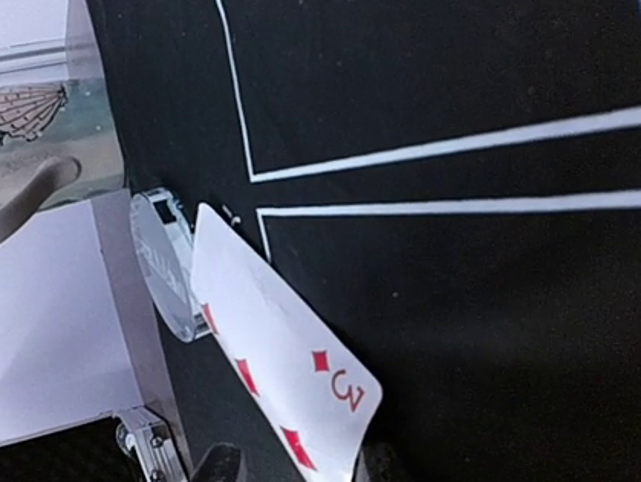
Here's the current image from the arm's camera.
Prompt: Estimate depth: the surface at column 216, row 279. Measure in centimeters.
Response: 14.3 cm

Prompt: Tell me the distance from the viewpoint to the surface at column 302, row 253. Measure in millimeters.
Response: 106 mm

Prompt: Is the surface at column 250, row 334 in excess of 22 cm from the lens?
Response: no

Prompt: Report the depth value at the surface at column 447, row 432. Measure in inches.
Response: 3.1 in

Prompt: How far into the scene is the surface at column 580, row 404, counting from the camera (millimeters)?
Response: 54 mm

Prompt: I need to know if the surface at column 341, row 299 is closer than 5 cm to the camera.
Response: no

